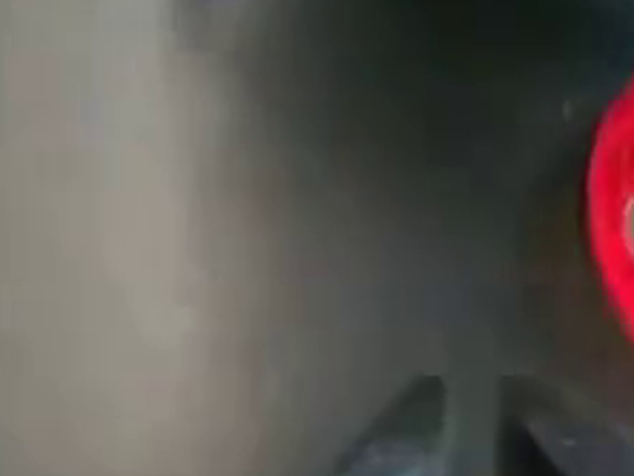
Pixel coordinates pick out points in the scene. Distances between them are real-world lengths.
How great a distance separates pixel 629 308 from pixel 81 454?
91 mm

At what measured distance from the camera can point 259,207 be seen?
0.162 metres

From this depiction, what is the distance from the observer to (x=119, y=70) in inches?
6.57

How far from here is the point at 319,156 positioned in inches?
6.61

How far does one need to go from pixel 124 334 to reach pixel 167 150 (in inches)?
1.31

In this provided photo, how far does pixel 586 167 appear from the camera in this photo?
176 millimetres

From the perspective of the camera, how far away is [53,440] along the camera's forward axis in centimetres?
14.1

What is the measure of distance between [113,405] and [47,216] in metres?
0.033

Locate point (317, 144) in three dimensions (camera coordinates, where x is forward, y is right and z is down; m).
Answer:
(0.169, 0.000, -0.017)

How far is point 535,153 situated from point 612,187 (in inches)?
0.97

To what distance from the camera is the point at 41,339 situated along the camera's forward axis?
147 mm

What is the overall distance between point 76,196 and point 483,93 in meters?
0.079

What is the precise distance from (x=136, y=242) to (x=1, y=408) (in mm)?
33

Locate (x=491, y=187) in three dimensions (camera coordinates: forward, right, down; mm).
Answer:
(173, 33, -9)

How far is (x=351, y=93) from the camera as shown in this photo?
0.174 meters

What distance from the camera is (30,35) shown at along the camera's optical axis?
0.544 feet

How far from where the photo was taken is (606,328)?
0.545ft

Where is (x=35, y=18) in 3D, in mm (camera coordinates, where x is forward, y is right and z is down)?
(167, -49, -38)
